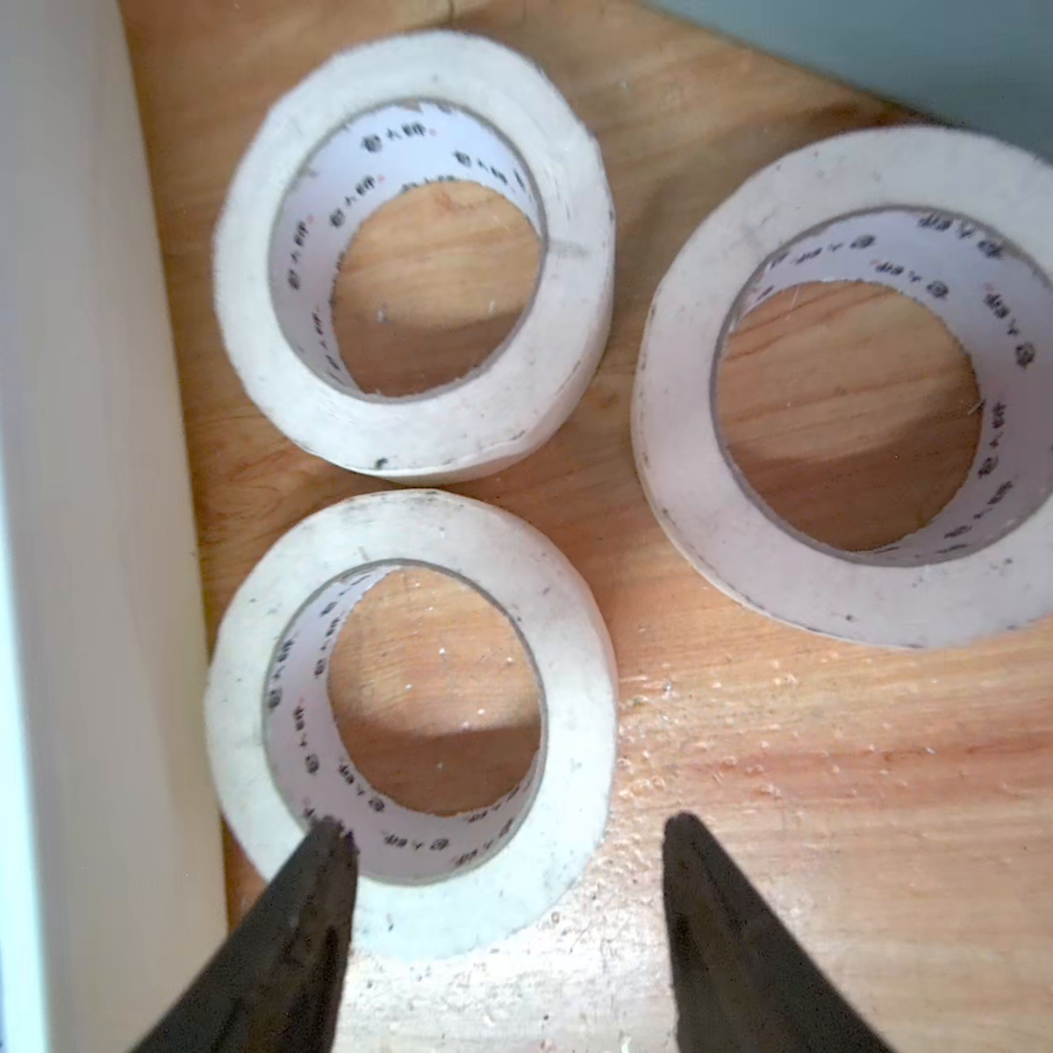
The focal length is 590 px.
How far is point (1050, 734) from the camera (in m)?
0.164
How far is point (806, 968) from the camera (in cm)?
6.4
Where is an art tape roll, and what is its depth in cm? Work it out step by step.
Pixel: (934, 213)
Opposite edges: (882, 644), (936, 129)
Apparent size = √((936 - 882)² + (644 - 129)²) = 518 px
Real size ≈ 11.6 cm
Depth = focal length · real size / apparent size = 590 · 11.6 / 518 = 13.2 cm
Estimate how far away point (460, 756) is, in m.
0.193
